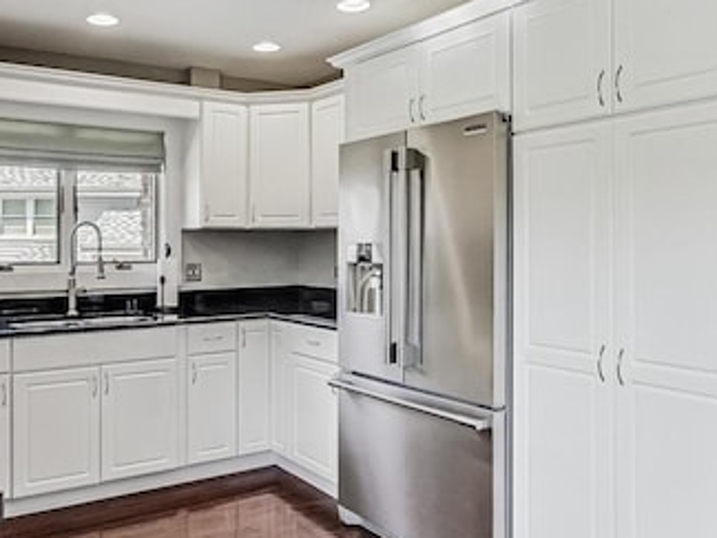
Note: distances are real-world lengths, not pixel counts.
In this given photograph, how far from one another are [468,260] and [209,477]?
2079 mm

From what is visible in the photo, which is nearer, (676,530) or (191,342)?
(676,530)

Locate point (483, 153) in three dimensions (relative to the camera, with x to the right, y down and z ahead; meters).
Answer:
(0.43, -0.42, 2.69)

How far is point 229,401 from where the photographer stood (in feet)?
12.9

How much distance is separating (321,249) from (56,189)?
176 cm

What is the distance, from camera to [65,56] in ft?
12.8

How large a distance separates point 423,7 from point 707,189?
68.5 inches

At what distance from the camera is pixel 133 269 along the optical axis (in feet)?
13.7

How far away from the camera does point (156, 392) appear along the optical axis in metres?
3.64

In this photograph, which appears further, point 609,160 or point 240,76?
point 240,76

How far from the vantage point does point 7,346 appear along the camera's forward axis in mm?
3129

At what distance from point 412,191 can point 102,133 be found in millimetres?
2055

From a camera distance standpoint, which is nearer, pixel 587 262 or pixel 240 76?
pixel 587 262

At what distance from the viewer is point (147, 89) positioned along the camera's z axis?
3.88m

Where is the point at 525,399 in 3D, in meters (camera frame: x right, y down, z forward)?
(0.57, 0.46, 2.72)

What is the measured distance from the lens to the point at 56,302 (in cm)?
384

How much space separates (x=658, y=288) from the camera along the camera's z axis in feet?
7.68

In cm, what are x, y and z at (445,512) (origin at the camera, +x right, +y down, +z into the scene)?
(31, 94, 289)

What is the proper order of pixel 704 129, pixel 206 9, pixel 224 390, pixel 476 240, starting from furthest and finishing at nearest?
pixel 224 390 → pixel 206 9 → pixel 476 240 → pixel 704 129

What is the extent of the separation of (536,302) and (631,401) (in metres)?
0.44

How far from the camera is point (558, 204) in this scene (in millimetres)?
2587

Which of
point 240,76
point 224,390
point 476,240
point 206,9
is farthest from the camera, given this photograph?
point 240,76

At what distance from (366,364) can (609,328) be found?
1.07 meters
